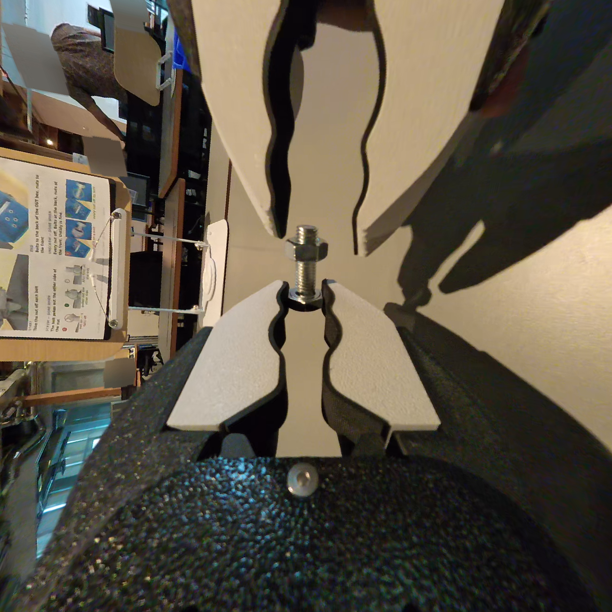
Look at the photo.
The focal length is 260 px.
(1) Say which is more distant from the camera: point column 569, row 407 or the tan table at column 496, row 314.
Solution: The tan table at column 496, row 314 is the more distant one.
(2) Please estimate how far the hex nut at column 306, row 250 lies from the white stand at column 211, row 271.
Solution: The distance is about 43.0cm.
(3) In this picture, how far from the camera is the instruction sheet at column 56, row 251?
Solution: The depth is 43.4cm.
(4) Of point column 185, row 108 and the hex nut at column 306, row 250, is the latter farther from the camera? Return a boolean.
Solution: false
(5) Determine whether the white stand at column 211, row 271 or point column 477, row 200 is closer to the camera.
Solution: That's point column 477, row 200.
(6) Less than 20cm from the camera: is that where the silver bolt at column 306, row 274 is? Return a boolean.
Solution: true
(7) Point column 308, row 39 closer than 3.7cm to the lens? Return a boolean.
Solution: false
